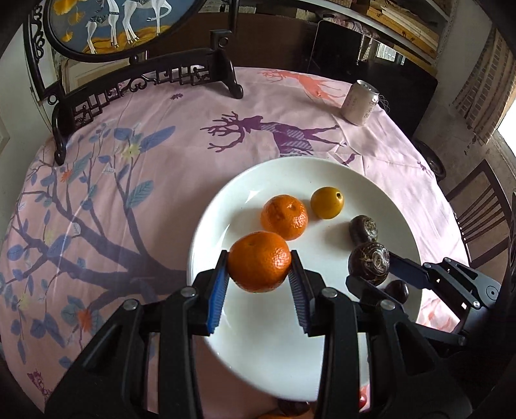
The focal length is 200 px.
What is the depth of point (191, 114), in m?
0.295
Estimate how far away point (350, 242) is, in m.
0.205
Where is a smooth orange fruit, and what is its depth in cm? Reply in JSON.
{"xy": [258, 259], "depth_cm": 10.0}
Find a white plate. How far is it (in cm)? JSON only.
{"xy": [258, 339], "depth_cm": 14.2}
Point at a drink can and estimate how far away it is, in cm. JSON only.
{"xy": [362, 96], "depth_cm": 30.8}
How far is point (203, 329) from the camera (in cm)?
6.3
